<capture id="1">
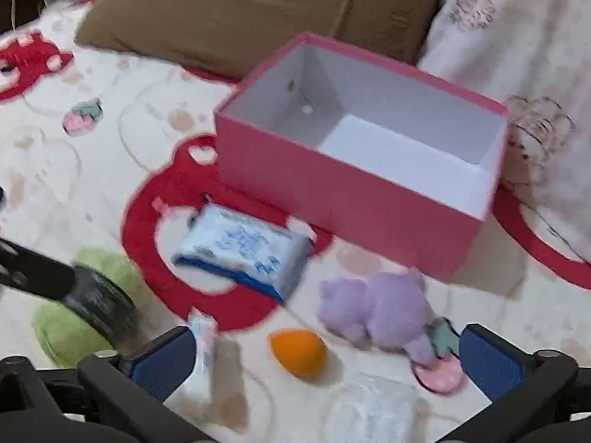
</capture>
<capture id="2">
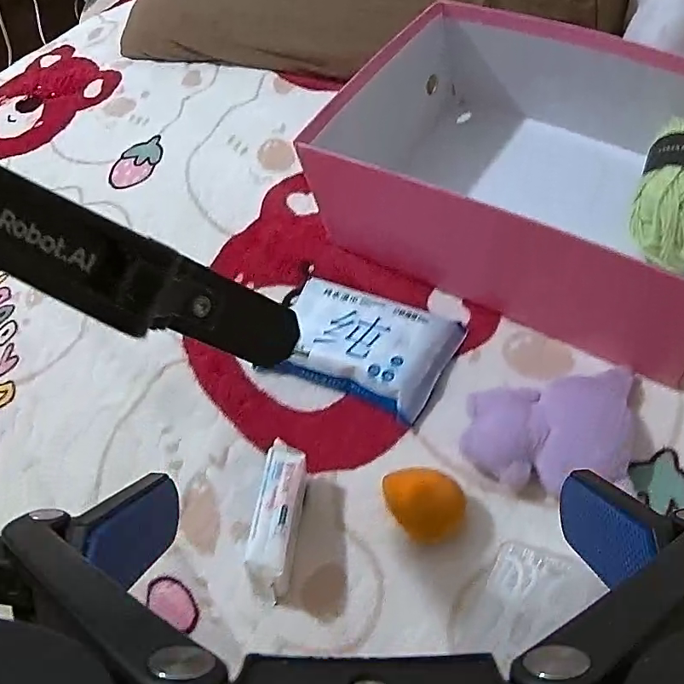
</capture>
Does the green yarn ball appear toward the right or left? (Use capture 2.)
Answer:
right
